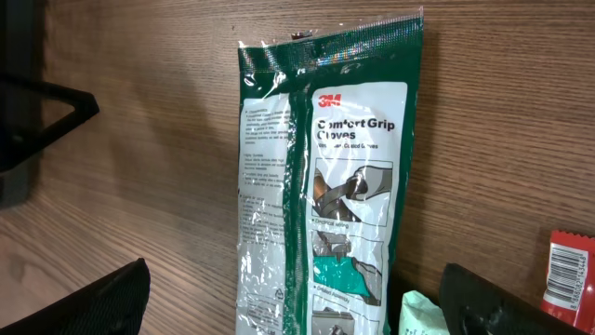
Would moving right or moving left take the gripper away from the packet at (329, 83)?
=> left
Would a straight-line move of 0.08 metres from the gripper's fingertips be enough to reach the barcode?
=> no
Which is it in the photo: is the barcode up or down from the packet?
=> down
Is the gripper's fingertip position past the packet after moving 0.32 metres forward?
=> yes
